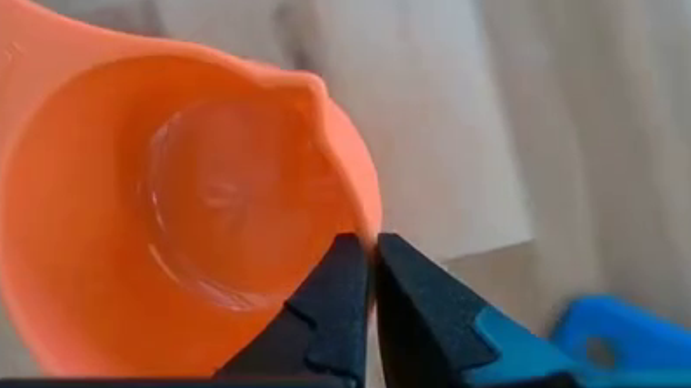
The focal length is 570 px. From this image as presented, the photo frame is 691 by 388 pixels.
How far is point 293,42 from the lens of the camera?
0.17 metres

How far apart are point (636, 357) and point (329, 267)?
0.11m

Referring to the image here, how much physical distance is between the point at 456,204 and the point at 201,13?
100 millimetres

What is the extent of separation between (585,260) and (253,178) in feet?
0.33

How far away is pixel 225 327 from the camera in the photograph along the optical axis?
0.439 feet

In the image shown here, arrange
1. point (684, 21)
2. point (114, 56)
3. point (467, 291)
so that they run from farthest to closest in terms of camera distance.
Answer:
point (684, 21) > point (114, 56) > point (467, 291)

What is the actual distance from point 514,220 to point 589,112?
37 mm

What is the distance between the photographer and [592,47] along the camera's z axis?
16.1cm

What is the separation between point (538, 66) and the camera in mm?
163

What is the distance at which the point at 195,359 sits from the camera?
4.99 inches

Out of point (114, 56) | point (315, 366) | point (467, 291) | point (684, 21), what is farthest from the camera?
point (684, 21)

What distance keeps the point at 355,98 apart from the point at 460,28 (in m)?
0.04

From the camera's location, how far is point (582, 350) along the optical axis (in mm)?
166

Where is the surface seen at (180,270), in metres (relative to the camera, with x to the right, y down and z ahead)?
(-0.042, 0.019, 0.142)

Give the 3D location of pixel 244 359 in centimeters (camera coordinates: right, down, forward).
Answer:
(-1.1, 1.8, 6.2)

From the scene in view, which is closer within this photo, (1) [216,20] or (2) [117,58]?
(2) [117,58]

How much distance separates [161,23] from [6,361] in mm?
133

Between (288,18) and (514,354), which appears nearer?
(514,354)

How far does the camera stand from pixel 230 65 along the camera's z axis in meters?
0.11

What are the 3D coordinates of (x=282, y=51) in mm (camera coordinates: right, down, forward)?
(-20, -44, 172)

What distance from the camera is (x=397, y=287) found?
83mm

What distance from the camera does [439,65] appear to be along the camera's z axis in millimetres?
167

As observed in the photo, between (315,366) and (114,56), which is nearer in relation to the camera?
(315,366)
